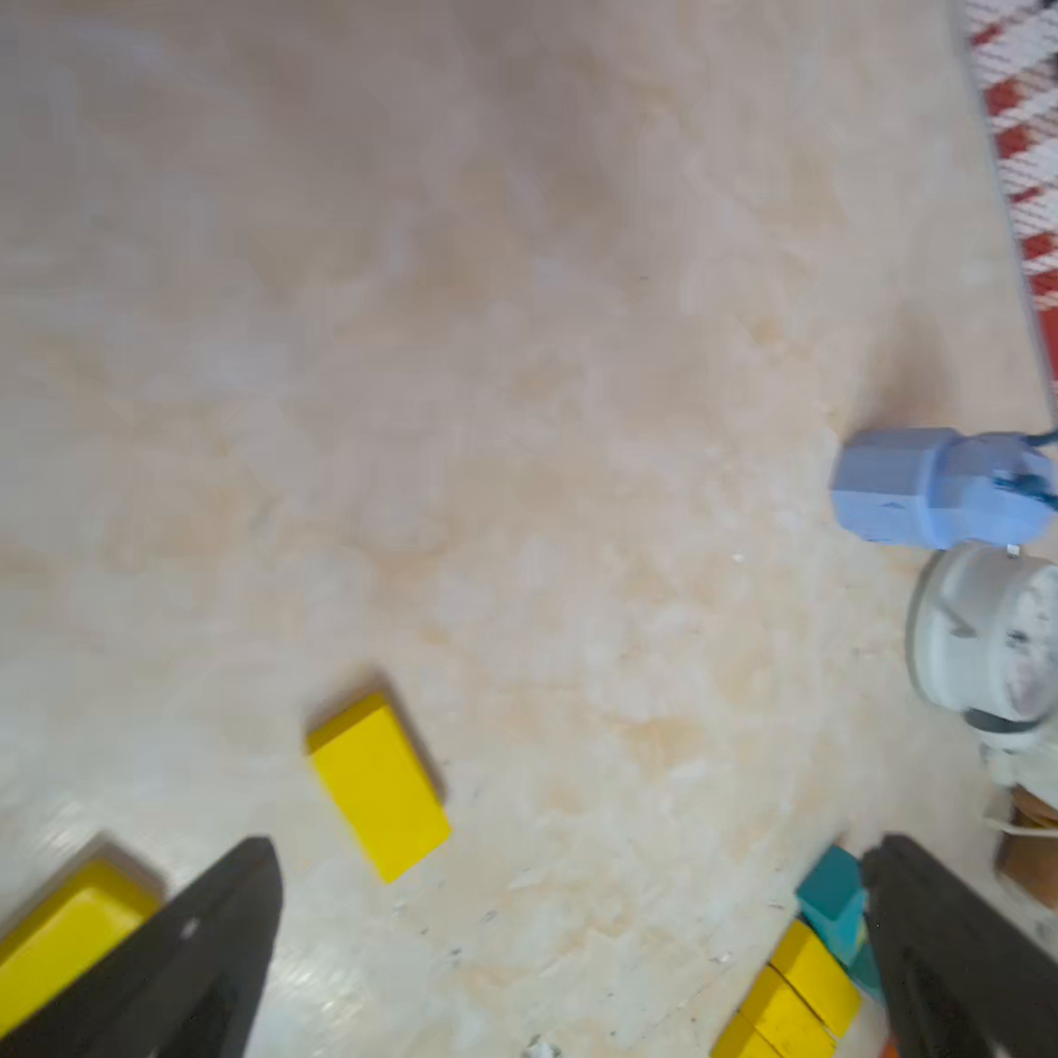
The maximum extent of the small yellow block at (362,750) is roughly 2.5 inches.
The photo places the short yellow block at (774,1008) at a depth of 14.0 inches.
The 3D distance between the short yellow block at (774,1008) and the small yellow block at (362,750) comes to 12.0 inches.
